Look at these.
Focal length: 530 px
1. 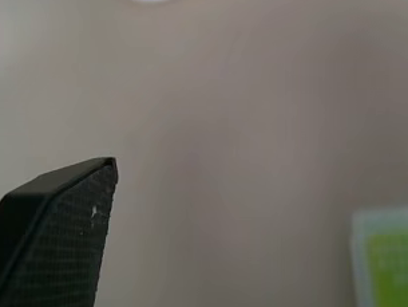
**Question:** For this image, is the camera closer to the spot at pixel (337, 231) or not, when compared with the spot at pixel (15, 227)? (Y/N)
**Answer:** N

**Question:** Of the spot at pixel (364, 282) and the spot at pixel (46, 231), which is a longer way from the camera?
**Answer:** the spot at pixel (364, 282)

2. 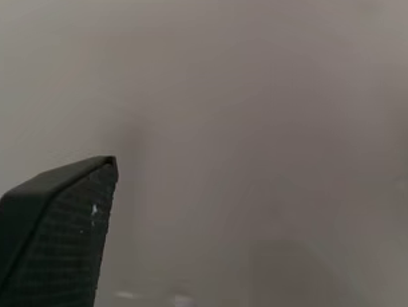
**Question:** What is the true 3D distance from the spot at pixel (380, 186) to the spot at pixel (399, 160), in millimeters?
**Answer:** about 9 mm

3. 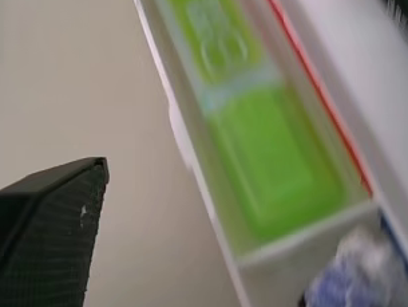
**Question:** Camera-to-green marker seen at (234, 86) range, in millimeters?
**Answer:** about 151 mm

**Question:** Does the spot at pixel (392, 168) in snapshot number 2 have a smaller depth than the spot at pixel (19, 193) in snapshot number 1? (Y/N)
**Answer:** N

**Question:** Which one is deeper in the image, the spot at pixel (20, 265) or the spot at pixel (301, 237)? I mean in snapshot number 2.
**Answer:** the spot at pixel (301, 237)

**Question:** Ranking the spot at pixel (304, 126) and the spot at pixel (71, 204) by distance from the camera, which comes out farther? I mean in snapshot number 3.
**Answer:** the spot at pixel (304, 126)

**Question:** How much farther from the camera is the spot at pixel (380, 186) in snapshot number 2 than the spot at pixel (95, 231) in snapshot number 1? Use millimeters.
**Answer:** 30 mm

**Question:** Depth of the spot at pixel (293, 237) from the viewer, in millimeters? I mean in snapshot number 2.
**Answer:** about 118 mm

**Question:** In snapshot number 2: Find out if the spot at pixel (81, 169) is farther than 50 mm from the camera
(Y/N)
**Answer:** Y

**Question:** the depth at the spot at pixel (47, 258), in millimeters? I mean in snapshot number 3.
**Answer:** about 76 mm

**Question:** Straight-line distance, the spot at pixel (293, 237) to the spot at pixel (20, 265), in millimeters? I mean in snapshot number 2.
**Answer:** about 67 mm

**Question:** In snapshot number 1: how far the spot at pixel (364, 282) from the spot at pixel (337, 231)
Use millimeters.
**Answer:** about 15 mm

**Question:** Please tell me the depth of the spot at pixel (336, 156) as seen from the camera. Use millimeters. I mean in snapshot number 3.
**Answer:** about 140 mm

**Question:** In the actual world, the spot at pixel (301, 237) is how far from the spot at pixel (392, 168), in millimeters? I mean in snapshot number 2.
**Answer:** about 29 mm

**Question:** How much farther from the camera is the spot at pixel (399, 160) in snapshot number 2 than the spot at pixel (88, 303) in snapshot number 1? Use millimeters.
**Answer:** 39 mm

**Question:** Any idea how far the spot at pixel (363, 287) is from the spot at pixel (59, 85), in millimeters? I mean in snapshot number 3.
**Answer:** about 121 mm

